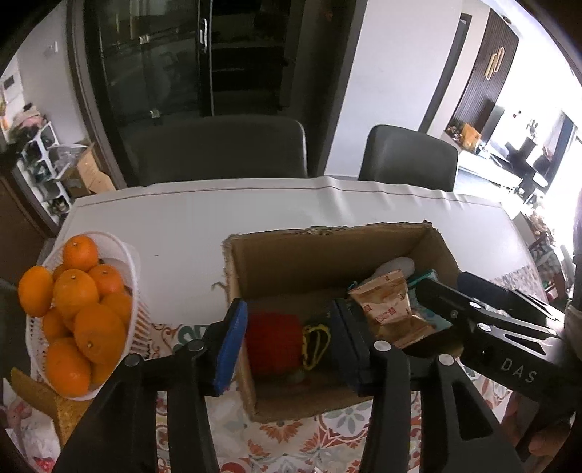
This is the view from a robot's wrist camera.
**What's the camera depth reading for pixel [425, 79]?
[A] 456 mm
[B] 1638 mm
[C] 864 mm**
[C] 864 mm

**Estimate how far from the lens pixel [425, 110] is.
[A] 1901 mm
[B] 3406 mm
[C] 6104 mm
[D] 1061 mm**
[D] 1061 mm

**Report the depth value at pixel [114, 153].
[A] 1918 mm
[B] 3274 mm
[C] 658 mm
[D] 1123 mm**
[D] 1123 mm

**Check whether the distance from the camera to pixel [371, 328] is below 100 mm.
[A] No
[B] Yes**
[A] No

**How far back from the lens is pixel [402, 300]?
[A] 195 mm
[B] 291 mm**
[A] 195 mm

